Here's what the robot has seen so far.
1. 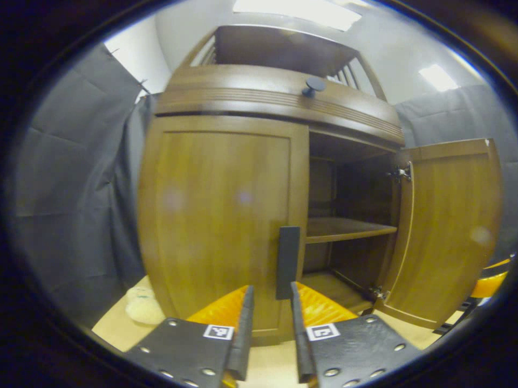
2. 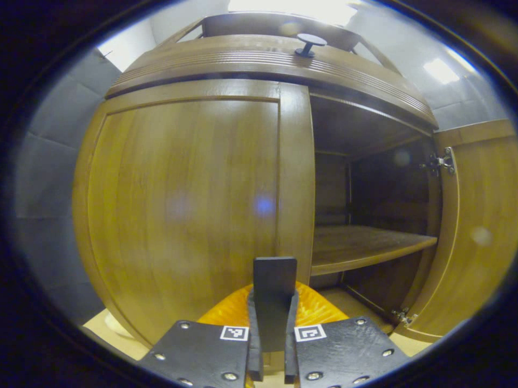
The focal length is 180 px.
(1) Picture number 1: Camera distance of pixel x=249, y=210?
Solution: Depth: 167 millimeters.
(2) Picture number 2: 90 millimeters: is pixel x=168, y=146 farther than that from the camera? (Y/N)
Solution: Y
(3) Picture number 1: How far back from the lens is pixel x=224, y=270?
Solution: Pixel x=224, y=270 sits about 161 millimeters away.
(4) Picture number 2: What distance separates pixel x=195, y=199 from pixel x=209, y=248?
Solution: ~48 millimeters
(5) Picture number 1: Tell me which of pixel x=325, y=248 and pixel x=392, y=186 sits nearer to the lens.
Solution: Pixel x=392, y=186 is closer.
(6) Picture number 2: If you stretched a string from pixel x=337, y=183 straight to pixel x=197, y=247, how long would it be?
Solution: Straight line: 422 millimeters.
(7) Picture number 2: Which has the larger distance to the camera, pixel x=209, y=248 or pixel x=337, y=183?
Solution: Pixel x=337, y=183 lies farther out.
